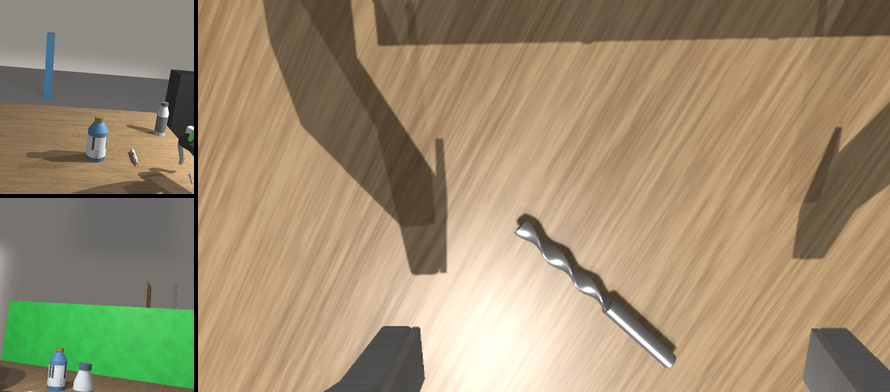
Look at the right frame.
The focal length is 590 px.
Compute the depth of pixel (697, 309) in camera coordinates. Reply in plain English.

Pixel (697, 309) is at a depth of 14.7 centimeters.

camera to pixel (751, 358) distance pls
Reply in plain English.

Measured from the camera, pixel (751, 358) is 15.2 centimeters away.

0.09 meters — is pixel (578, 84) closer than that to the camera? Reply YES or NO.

NO

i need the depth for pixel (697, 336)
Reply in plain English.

In camera coordinates, pixel (697, 336) has a depth of 15.0 centimeters.

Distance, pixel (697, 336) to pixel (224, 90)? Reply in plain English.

A straight line from pixel (697, 336) to pixel (224, 90) would be 12.5 centimeters long.

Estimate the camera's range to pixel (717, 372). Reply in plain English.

From the viewpoint of this photo, pixel (717, 372) is 15.3 centimeters away.

